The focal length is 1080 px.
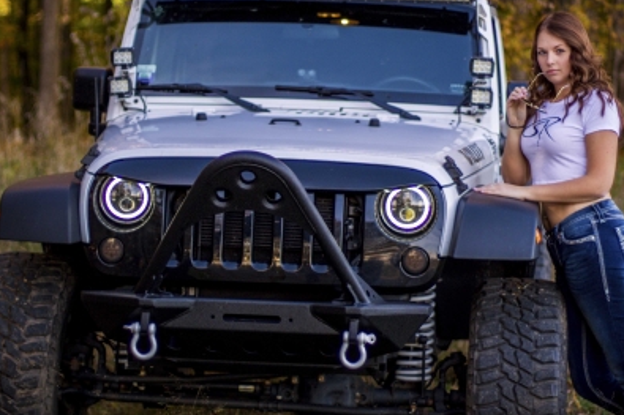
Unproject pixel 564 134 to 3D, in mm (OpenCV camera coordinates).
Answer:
(875, -252, 3738)

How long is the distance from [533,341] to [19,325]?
64.8 inches

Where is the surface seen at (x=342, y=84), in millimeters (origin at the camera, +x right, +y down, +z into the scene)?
(126, -517, 4537)

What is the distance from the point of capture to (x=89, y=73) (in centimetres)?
459

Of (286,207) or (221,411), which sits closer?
(286,207)

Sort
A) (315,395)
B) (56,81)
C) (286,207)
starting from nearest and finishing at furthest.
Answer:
(286,207)
(315,395)
(56,81)

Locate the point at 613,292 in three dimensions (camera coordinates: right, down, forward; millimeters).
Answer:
(1014, 287, 3630)

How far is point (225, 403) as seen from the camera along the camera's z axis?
3587 millimetres

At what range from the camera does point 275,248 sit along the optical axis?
330 centimetres

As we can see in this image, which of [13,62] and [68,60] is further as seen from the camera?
[13,62]

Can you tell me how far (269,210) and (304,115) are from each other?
1.15 m

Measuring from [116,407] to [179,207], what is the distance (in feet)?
5.75

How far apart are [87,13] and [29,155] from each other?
14025mm

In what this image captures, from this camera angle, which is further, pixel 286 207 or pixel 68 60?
pixel 68 60

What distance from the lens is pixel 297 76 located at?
4.58 meters

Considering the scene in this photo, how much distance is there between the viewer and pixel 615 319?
12.0 feet

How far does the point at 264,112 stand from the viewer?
13.9ft

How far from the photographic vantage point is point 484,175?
4049mm

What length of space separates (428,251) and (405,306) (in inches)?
8.9

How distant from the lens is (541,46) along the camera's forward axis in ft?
12.6

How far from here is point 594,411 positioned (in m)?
4.95

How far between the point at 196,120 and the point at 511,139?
116 centimetres

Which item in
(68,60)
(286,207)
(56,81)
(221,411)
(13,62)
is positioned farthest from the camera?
(13,62)
